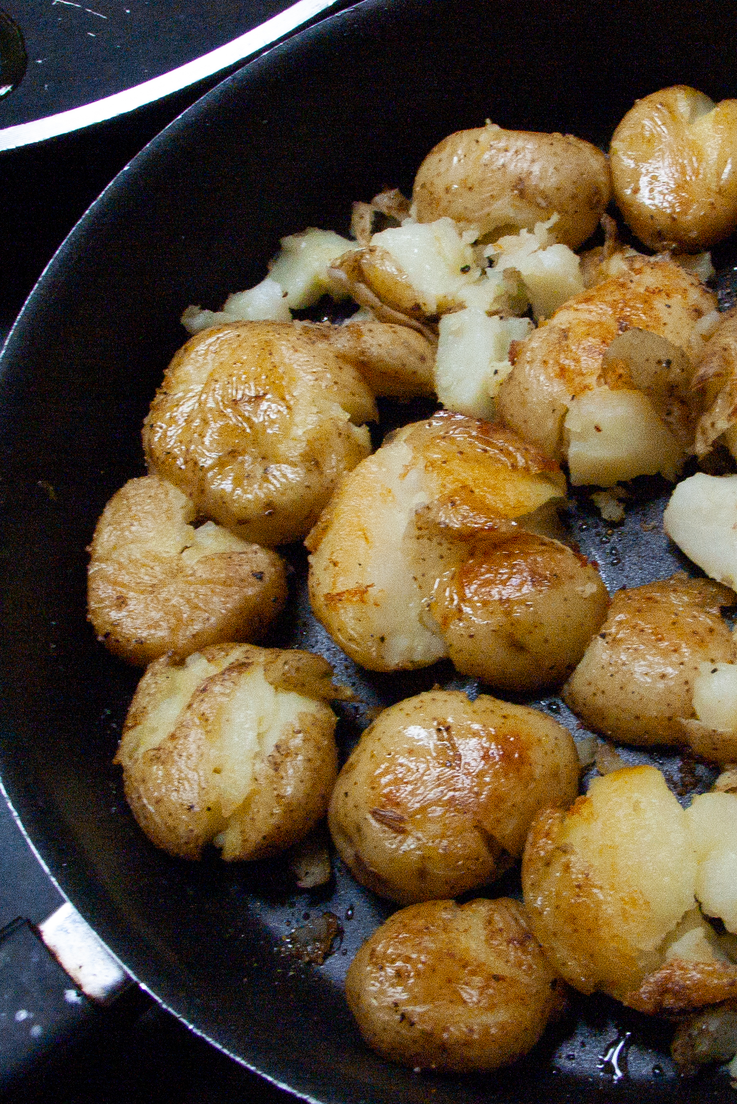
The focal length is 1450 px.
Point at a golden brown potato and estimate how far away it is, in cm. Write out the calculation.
Location: (416, 532)
Edge pixels: (330, 634), (500, 428)
Size in pixels = sqrt((500 - 330)**2 + (634 - 428)**2) = 267 px
Physical size ~ 5.8 cm
Distance = focal length * physical size / size in pixels = 1450 * 5.8 / 267 = 31.5 cm
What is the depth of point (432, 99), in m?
0.377
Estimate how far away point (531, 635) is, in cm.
30.8
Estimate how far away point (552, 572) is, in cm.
30.8
